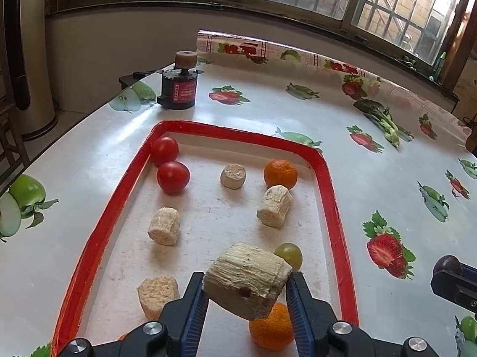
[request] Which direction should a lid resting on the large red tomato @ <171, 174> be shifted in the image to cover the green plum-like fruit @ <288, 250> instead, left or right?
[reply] right
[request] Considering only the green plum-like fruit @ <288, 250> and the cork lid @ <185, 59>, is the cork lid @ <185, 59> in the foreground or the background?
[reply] the background
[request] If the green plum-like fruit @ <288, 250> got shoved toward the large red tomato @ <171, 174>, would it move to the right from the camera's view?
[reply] no
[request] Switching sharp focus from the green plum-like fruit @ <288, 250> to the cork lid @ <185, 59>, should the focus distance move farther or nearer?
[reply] farther
